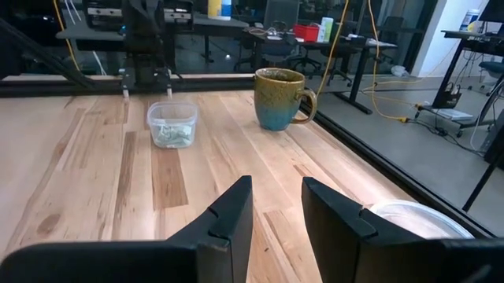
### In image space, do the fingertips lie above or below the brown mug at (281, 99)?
In the photo, the fingertips are below the brown mug at (281, 99).

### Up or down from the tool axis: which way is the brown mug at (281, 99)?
You'd move down.

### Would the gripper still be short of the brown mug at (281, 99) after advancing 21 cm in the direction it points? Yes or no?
yes

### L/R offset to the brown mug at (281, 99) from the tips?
0.038 m right, approximately.

